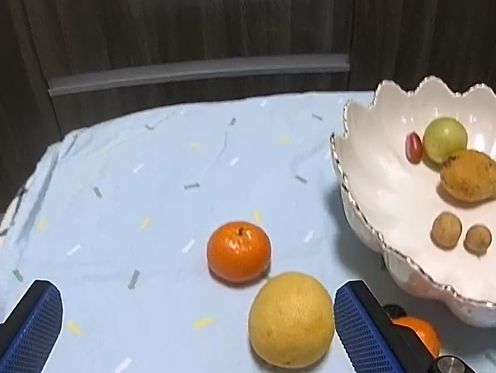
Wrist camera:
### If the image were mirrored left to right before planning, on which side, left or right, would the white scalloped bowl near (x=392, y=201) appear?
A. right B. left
B. left

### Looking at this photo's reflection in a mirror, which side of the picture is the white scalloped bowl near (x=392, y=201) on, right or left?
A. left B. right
A. left

